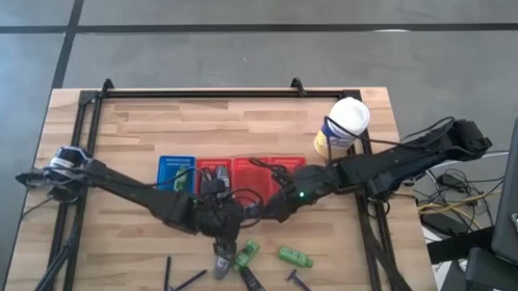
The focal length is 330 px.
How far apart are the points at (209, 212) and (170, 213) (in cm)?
8.6
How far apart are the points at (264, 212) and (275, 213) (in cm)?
6.8
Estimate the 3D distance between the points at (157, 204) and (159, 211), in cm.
1.5
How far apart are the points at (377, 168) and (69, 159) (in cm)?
65.5
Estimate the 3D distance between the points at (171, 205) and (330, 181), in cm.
35.1
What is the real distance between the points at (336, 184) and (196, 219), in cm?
31.5
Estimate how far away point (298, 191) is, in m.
0.78
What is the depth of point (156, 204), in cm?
66.9
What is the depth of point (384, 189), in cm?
87.5
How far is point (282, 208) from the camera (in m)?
0.74
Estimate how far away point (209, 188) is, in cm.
83.3
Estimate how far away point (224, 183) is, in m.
0.83
